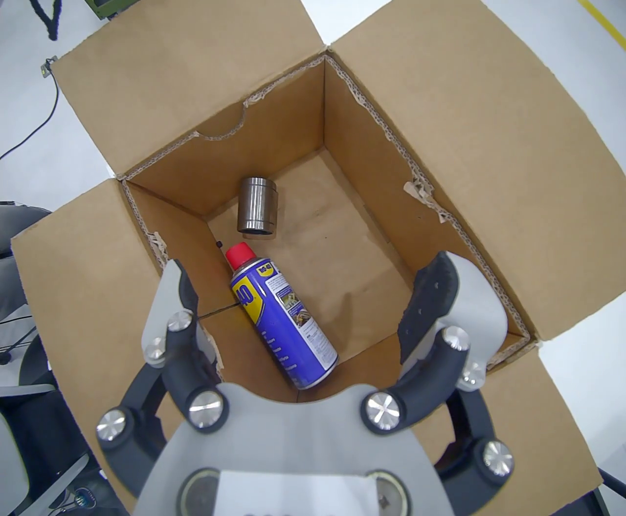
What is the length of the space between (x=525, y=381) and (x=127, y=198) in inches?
14.35

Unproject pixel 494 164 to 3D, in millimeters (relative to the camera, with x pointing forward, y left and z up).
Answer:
(169, -149, 68)

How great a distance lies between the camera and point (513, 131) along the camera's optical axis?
0.16m

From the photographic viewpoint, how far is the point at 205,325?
7.87 inches

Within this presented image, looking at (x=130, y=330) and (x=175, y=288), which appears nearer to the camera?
(x=175, y=288)

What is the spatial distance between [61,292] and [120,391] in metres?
0.10

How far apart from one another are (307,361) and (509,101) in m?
0.31

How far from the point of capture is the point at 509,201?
0.17 meters

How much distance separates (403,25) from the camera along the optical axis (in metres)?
0.18

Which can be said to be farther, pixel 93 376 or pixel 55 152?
pixel 55 152

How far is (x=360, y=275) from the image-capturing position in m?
0.33

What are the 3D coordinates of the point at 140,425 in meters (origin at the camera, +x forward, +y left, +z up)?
(0.068, 0.049, -0.053)

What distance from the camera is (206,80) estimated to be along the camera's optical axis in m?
0.20

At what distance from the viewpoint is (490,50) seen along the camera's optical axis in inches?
6.51

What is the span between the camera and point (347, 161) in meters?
0.31

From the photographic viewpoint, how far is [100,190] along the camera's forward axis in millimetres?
206

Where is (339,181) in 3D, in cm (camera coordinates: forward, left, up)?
(34.6, -5.5, 10.4)

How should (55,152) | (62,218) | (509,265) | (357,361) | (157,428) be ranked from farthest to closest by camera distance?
1. (55,152)
2. (357,361)
3. (62,218)
4. (509,265)
5. (157,428)

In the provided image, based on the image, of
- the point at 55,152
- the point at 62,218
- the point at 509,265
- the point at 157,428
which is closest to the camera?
the point at 157,428

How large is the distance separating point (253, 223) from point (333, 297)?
0.15 meters

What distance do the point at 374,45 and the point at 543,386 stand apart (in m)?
0.31

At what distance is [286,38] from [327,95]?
0.229 ft

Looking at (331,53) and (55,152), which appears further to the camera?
(55,152)
